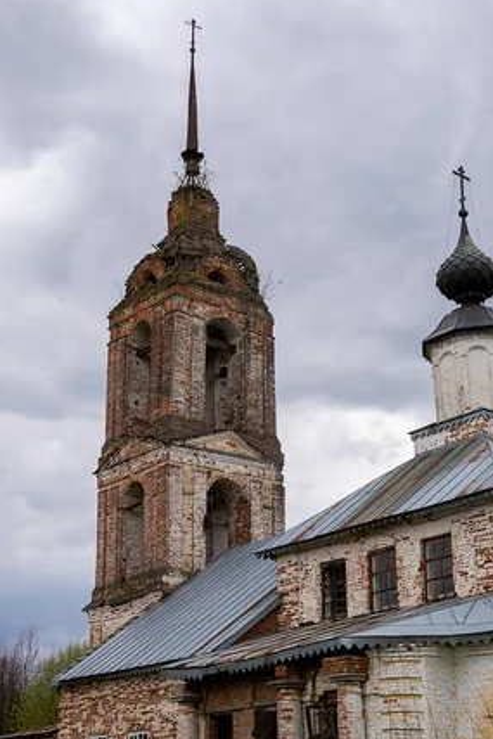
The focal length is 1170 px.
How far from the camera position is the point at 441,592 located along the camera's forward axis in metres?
17.0

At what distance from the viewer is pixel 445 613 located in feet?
50.6

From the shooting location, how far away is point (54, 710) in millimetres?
41338

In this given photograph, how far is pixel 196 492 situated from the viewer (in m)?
28.0

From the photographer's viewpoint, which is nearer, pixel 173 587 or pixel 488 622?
pixel 488 622

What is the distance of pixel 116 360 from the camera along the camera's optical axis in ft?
103

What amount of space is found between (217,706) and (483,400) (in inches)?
273

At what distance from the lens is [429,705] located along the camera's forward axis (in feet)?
48.1

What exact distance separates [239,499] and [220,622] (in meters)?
7.48

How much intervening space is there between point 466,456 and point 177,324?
40.1 feet

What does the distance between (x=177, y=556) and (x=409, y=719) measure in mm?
13142

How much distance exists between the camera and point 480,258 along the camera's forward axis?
21.4m

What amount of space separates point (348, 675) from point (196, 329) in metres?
15.9

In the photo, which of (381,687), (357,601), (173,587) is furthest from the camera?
(173,587)

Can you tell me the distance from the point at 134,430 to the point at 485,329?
37.5ft

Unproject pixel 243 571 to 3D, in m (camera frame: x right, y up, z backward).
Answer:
(-0.07, -4.30, -24.87)

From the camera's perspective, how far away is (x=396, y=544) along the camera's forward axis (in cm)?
1785

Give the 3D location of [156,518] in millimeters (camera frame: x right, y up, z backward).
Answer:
(-2130, -3523, -27708)

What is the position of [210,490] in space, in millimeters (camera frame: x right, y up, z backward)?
(-908, -3027, -29276)

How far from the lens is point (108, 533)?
29683 millimetres

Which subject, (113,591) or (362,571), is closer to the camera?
(362,571)

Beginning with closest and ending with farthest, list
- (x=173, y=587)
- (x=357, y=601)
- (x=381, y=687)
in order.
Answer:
(x=381, y=687) < (x=357, y=601) < (x=173, y=587)

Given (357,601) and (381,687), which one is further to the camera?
(357,601)
